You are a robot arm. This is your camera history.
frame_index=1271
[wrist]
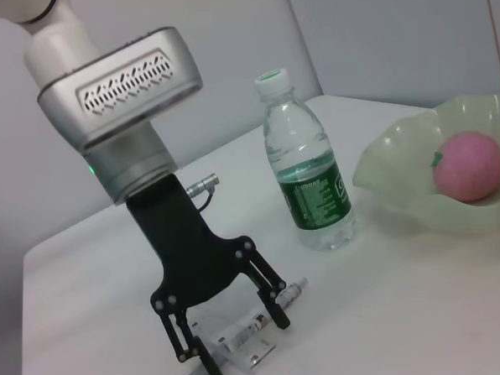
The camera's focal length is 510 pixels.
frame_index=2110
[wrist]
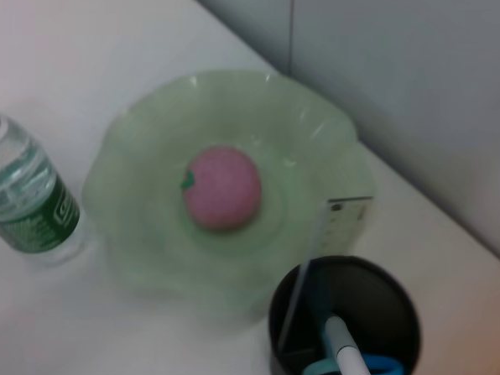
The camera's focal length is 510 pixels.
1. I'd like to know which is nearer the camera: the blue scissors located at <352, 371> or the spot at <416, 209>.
Of the two, the blue scissors located at <352, 371> and the spot at <416, 209>, the one nearest the camera is the blue scissors located at <352, 371>.
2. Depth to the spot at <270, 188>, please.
The range from the camera to the spot at <270, 188> is 43.3 cm.
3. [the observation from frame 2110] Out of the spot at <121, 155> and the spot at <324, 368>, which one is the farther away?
Of the spot at <121, 155> and the spot at <324, 368>, the one sitting further away is the spot at <121, 155>.
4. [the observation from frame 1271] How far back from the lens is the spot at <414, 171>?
The z-distance from the camera to the spot at <414, 171> is 52.5 cm.
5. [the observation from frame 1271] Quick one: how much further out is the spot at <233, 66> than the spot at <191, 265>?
Along the optical axis, the spot at <233, 66> lies beyond the spot at <191, 265> by 52.7 cm.
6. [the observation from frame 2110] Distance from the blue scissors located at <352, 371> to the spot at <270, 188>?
The spot at <270, 188> and the blue scissors located at <352, 371> sit about 20.1 cm from each other.
